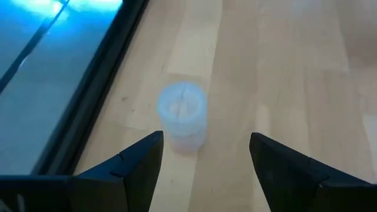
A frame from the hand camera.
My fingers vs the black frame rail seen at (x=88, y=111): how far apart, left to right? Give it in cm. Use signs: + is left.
10.2
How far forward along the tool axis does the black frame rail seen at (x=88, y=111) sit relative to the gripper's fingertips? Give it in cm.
6.2
